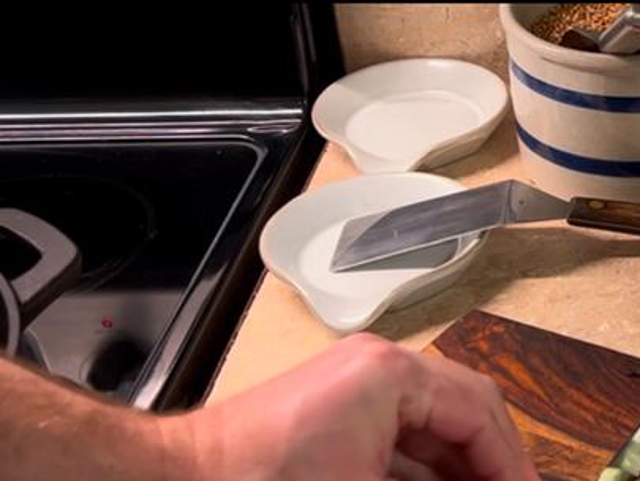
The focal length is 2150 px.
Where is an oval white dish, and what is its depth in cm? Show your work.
Position in the image: (367, 284)
Edges: (261, 255), (485, 239)
Size in the image = sqrt((485 - 261)^2 + (255 - 239)^2) = 225 px
Physical size: about 12.8 cm
Depth = focal length * physical size / size in the image = 2150 * 12.8 / 225 = 122.3 cm
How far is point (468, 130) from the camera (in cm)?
132.6
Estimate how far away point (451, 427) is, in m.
0.998
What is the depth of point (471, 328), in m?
1.161
